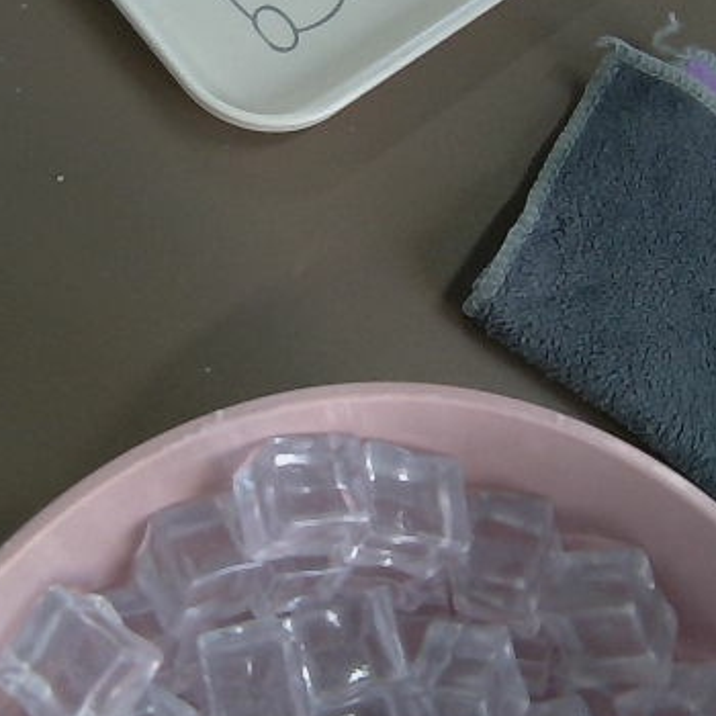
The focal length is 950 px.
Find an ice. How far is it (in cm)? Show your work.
Pixel: (74, 669)
Endpoints: (21, 630), (134, 712)
Apparent size = √((134 - 21)² + (712 - 630)²) = 140 px
True size ≈ 2.9 cm
Depth = focal length · true size / apparent size = 950 · 2.9 / 140 = 19.7 cm
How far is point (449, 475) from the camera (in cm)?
20.7
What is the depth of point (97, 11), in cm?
31.0
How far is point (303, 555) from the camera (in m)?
0.206
